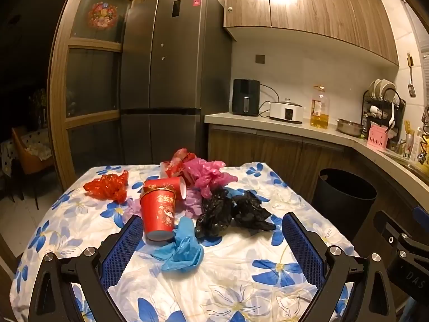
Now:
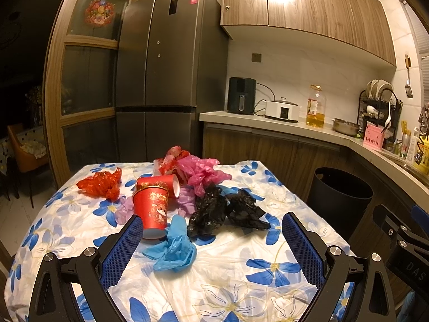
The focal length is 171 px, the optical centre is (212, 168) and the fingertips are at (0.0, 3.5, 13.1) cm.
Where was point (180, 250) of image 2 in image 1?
[188, 250]
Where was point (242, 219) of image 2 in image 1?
[248, 220]
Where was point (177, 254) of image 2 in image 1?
[185, 255]
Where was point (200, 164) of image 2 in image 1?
[207, 166]
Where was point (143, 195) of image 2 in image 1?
[151, 197]
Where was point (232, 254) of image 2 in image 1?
[238, 255]
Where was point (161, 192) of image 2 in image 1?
[168, 194]
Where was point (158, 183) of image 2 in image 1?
[165, 185]
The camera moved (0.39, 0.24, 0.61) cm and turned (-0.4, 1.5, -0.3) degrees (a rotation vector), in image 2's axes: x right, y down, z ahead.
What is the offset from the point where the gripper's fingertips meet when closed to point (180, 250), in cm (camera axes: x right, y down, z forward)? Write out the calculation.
In image 1: (188, 250)
Lens distortion: too large to triangulate
Depth by eye ≈ 23.1 cm
Right of the camera ≈ -4.8 cm
Down from the camera ≈ 12.1 cm
From the fingertips = (right, down, depth) − fingertips = (-4.8, 12.1, 23.1) − (0.0, 3.5, 13.1) = (-4.8, 8.6, 10.0) cm
Between the fingers? no
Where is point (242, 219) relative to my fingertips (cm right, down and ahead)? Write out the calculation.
In image 1: (248, 220)
Lens distortion: small
With the camera's turn undone = (248, 220) rotated by (0.4, -1.5, 0.3) degrees = (243, 219)
Parallax in x = 243 − 242 = 1 px, too small to triangulate
Depth by eye ≈ 32.1 cm
Right of the camera ≈ 5.8 cm
Down from the camera ≈ 9.9 cm
From the fingertips = (right, down, depth) − fingertips = (5.8, 9.9, 32.1) − (0.0, 3.5, 13.1) = (5.8, 6.4, 19.0) cm
Between the fingers? no
